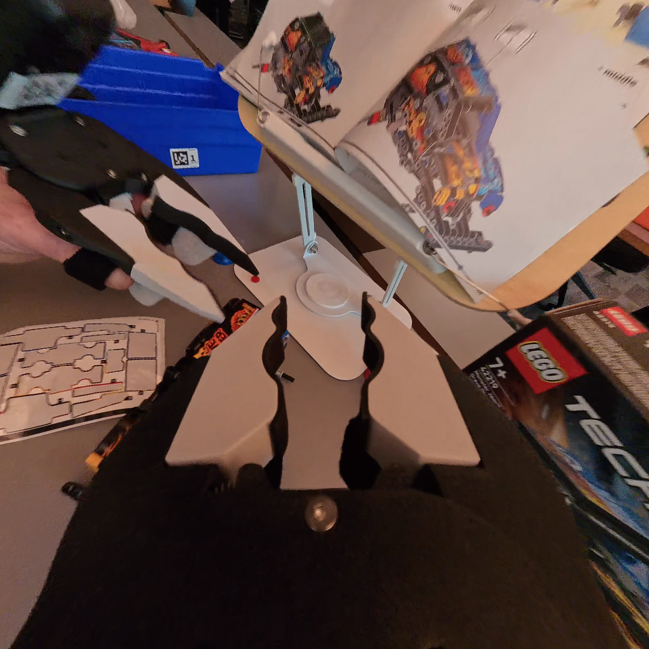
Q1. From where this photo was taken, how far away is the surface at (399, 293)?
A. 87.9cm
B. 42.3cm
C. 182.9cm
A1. B.

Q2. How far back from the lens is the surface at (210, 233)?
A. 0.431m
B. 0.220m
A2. B.

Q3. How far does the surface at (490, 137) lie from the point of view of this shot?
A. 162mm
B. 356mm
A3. A.

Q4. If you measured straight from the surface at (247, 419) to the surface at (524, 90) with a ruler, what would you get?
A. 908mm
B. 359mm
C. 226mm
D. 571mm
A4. C.

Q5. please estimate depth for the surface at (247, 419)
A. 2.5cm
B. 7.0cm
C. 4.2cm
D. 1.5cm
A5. B.

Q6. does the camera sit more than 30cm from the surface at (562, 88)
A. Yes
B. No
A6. B.

